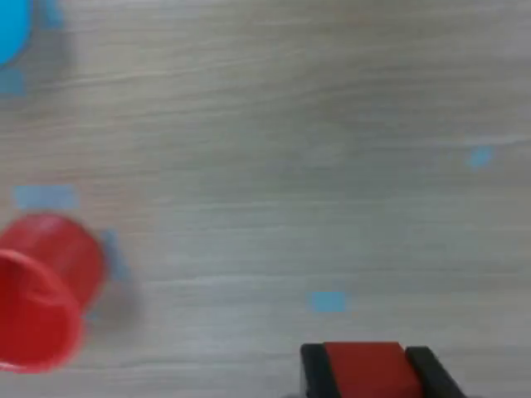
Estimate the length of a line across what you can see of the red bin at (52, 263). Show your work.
True span ~ 10.7 cm
Opposite edges: (53, 213), (53, 367)
Apparent span = 367 - 213 = 154 px
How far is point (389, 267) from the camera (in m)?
0.38
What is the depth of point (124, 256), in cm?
38.6
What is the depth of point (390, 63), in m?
0.32
